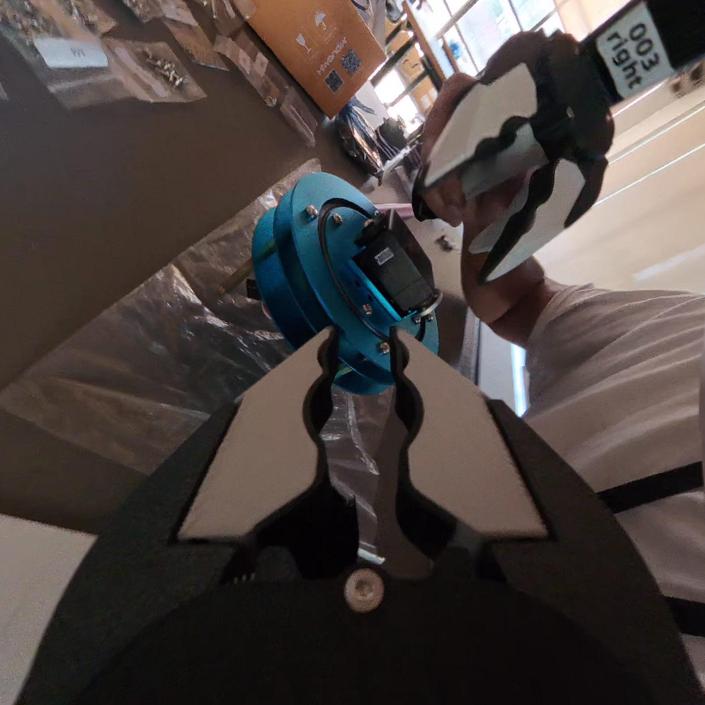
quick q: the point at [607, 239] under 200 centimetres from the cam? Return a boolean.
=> False
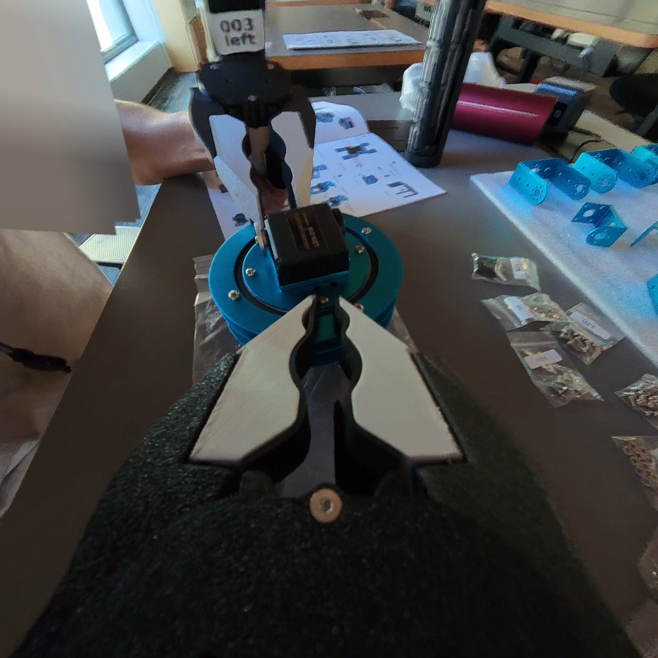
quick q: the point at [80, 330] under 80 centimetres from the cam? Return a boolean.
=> True
